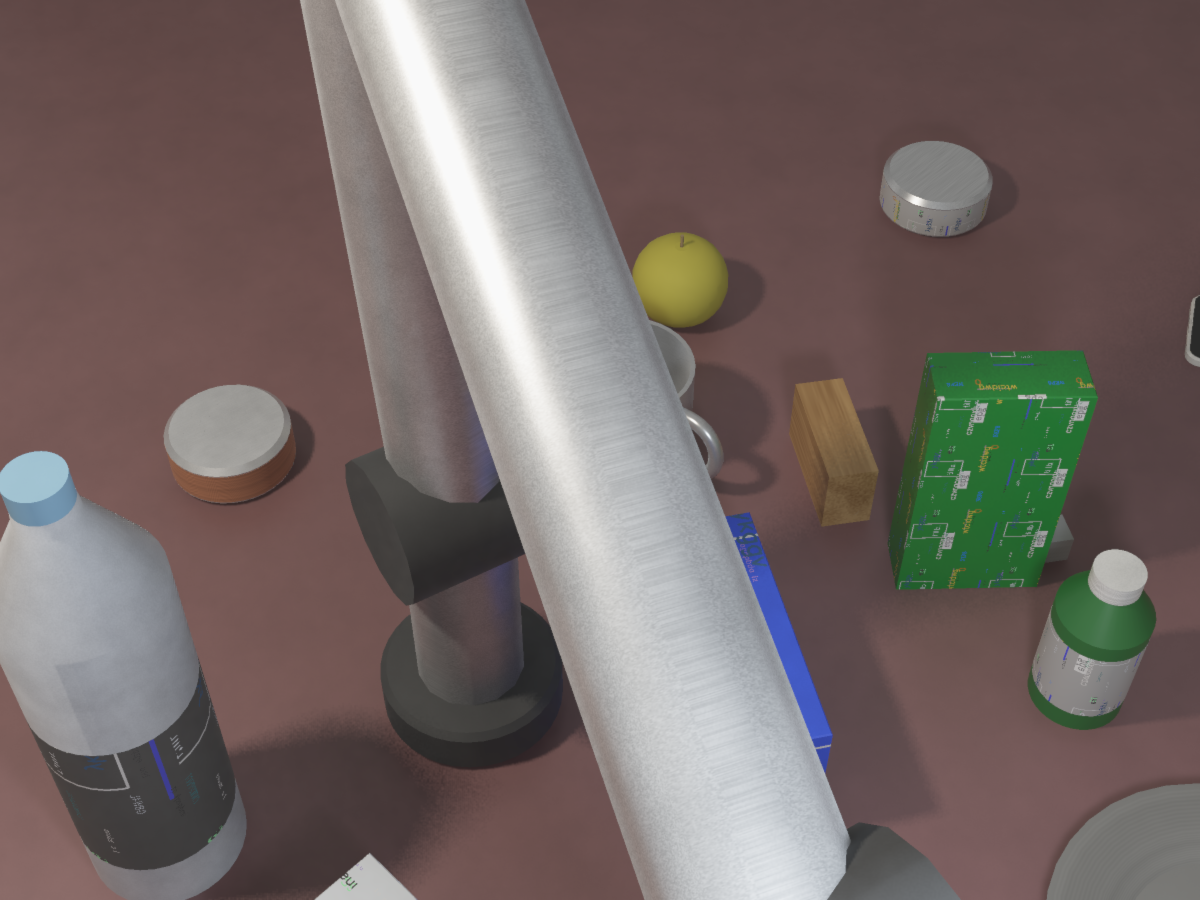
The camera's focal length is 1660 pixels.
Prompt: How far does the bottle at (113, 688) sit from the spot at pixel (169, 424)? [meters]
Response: 0.375

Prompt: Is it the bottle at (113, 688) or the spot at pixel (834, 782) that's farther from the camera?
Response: spot at pixel (834, 782)

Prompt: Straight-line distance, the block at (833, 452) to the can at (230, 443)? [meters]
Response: 0.400

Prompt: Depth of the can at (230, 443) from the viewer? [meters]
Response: 1.108

